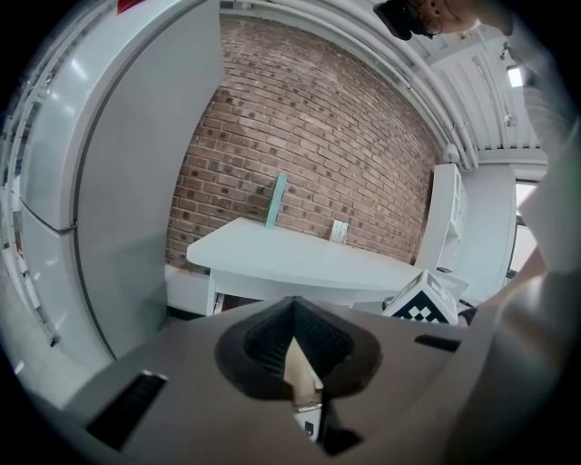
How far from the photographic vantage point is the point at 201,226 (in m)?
0.648

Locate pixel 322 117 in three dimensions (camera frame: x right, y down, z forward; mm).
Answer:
(200, -724, 704)

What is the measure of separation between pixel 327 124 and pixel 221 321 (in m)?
1.019

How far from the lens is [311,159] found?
741mm

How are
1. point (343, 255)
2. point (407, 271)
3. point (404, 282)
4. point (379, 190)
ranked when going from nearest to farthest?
point (404, 282), point (343, 255), point (407, 271), point (379, 190)

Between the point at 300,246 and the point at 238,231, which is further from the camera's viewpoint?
the point at 300,246

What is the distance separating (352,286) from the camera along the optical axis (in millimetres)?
211

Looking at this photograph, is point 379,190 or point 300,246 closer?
point 300,246

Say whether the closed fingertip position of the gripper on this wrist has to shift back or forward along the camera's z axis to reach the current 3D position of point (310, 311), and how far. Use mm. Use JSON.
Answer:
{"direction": "back", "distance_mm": 25}

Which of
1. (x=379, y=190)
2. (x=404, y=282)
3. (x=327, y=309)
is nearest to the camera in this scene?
(x=327, y=309)

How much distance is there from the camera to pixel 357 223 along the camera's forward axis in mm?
909

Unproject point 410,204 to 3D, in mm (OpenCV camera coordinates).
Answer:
(1160, -266, 1066)

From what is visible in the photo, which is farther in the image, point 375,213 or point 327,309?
point 375,213

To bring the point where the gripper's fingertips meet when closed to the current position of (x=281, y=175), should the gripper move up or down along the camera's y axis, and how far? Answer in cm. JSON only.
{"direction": "up", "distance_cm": 29.4}

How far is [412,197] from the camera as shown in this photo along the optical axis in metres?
1.060

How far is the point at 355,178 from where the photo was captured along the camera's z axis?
84.2 centimetres

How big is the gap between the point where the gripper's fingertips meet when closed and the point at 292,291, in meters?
0.150

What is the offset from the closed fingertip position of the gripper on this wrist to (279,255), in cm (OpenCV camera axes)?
(-3.0, -1.0, 13.7)

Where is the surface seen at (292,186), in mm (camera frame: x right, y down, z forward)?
(10, -255, 743)

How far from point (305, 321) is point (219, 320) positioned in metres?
0.058

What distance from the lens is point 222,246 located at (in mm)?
199

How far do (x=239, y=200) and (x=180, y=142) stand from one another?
1.286ft

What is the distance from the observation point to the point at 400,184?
3.223 feet

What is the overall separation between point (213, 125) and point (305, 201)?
2.176 feet

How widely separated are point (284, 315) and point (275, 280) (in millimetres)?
84

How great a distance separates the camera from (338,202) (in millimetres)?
839

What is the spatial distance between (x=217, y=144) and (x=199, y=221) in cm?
41.2
